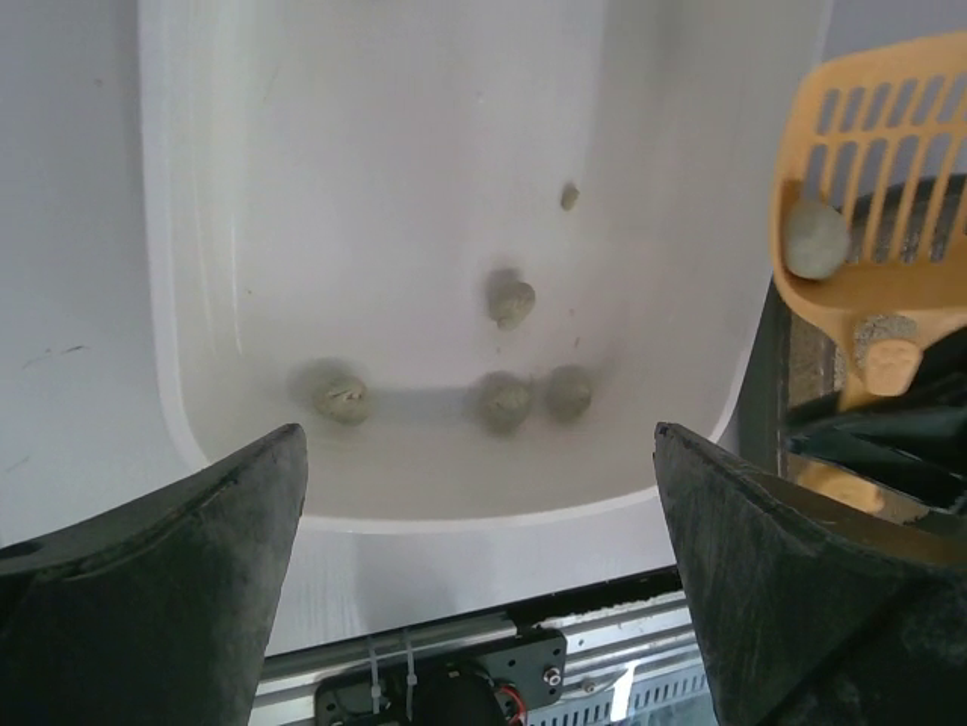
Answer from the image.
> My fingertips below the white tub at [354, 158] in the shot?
Yes.
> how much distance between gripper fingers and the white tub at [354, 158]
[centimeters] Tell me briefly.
Around 24.0cm, I'd say.
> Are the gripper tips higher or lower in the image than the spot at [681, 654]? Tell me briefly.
In the image, the gripper tips appear higher than the spot at [681, 654].
